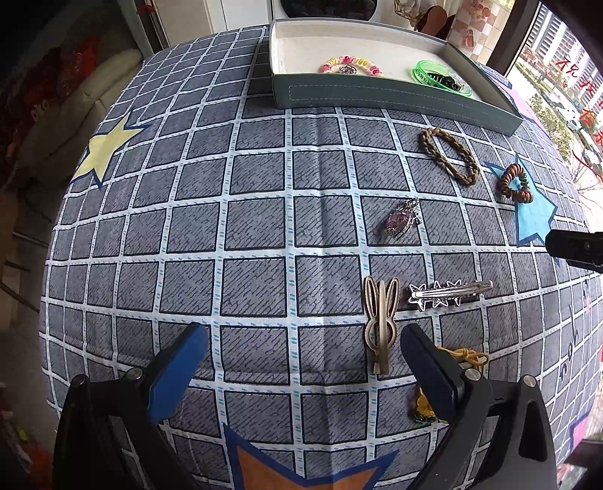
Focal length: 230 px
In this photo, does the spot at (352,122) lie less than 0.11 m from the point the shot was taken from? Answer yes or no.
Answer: No
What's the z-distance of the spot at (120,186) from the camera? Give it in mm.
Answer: About 154 mm
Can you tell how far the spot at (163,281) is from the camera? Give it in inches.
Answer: About 5.1 in
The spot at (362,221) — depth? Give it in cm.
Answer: About 14.0 cm
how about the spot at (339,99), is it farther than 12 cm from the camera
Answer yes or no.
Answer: Yes
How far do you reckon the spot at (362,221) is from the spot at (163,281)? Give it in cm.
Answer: About 13.3 cm
